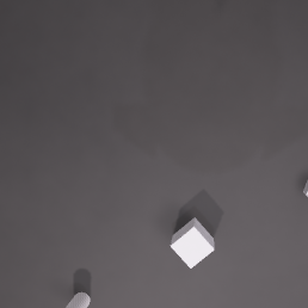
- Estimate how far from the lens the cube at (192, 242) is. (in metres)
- About 0.246 m.
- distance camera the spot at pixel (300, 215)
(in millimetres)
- 256 mm.
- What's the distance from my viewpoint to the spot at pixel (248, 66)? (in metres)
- It's about 0.253 m away.
